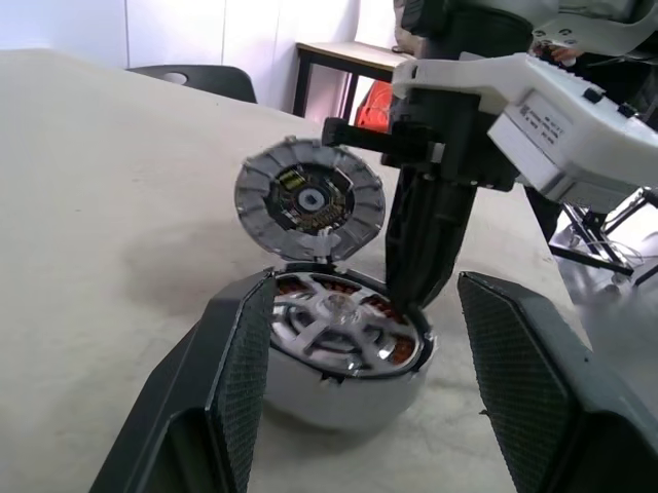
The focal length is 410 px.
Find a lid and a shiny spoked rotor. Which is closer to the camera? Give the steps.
Lid: pixel (309, 199), depth ≈ 21.1 cm
Shiny spoked rotor: pixel (334, 324), depth ≈ 17.7 cm
Compare the depths: 17.7 < 21.1
Closer: shiny spoked rotor
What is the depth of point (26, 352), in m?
0.169
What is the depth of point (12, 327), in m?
0.180
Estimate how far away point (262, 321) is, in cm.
9.1
